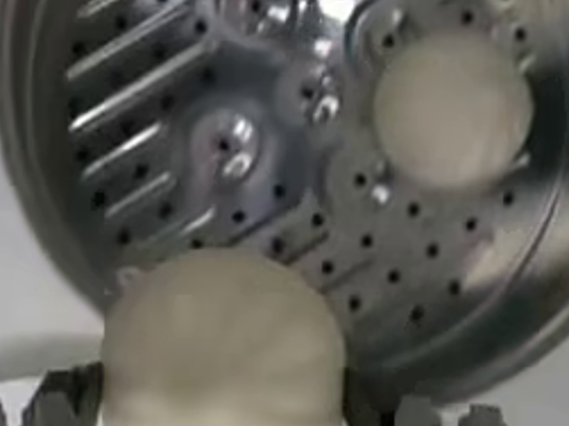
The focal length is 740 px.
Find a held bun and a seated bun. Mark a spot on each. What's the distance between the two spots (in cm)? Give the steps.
Held bun: pixel (223, 354), depth ≈ 21.7 cm
Seated bun: pixel (445, 112), depth ≈ 35.0 cm
Difference in the image plane ≈ 14.2 cm
Depth difference = 35.0 - 21.7 = 13.3 cm
Total distance = √(difference in the image plane² + depth difference²) = √(14.2² + 13.3²) = 19.5 cm
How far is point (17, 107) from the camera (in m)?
0.31
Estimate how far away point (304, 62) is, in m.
0.38
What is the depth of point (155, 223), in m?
0.37
